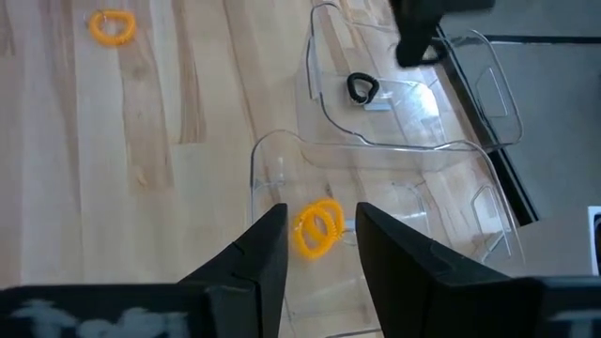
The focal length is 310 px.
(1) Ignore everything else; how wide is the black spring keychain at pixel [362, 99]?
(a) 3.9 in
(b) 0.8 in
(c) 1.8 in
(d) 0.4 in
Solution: c
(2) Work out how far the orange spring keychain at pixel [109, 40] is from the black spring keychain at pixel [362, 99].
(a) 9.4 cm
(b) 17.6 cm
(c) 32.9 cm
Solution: c
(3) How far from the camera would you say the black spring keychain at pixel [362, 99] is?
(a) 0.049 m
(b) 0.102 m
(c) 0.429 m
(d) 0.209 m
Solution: c
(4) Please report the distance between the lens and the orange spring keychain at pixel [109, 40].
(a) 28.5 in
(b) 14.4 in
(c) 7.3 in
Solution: b
